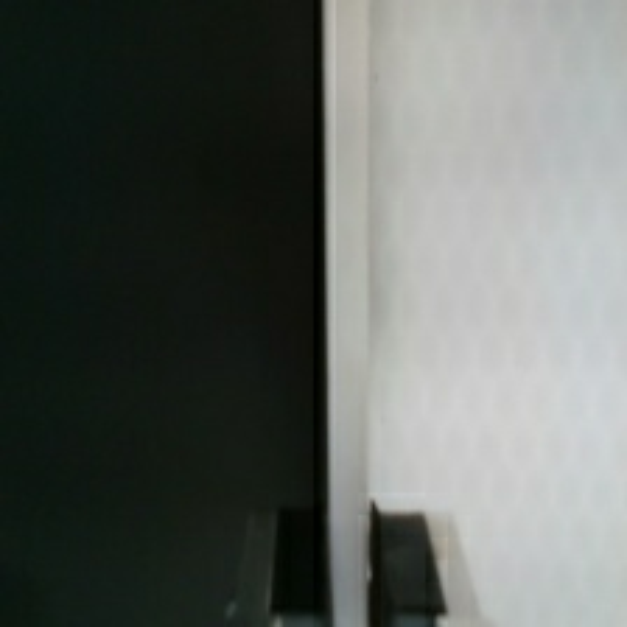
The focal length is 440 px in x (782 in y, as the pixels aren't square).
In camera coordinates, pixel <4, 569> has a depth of 5.5 inches.
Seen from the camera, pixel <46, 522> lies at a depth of 5.4 inches.
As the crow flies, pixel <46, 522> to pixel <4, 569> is 0.8 inches.
